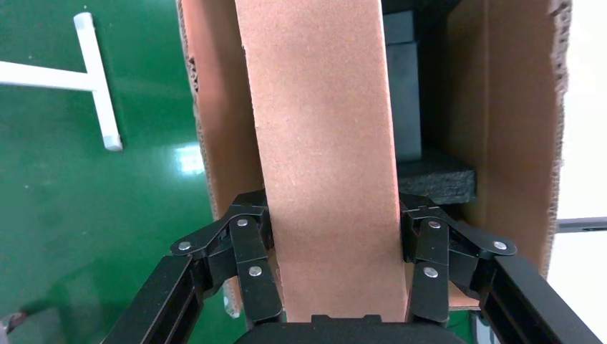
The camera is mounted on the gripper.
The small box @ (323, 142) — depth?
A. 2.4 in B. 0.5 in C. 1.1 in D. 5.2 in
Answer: D. 5.2 in
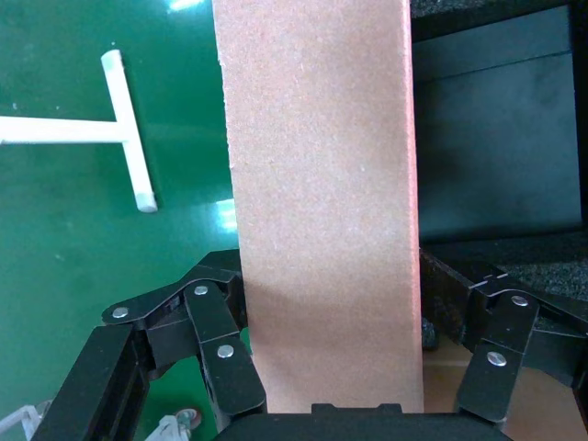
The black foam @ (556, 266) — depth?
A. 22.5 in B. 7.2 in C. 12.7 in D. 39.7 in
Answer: C. 12.7 in
